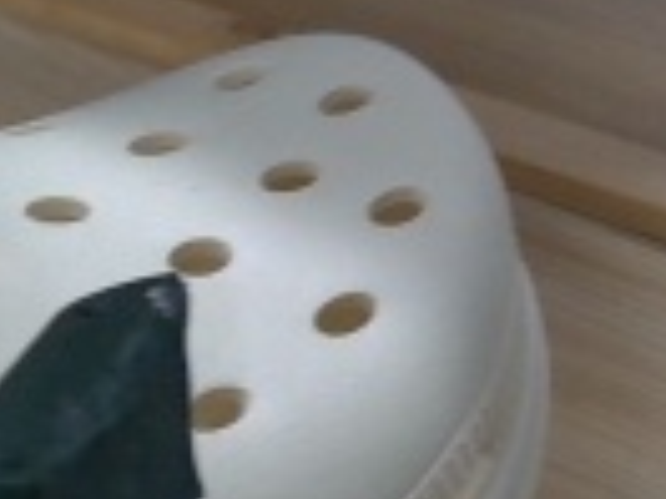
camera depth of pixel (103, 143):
17cm
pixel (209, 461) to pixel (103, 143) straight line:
6cm
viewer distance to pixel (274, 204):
17cm
